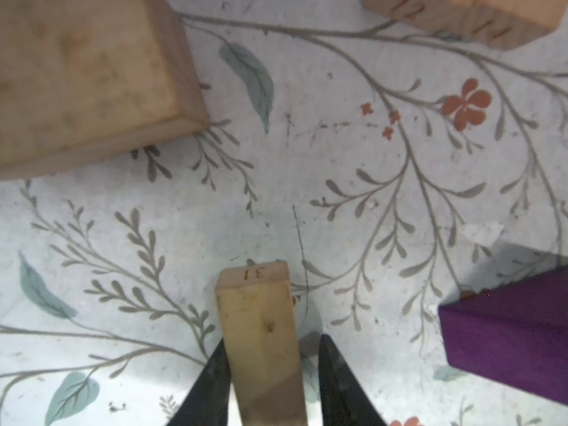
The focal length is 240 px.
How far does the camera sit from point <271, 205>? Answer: 8.6 cm
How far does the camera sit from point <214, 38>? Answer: 7.3 cm
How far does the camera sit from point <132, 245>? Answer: 8.5 cm
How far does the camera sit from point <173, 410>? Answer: 10.2 cm
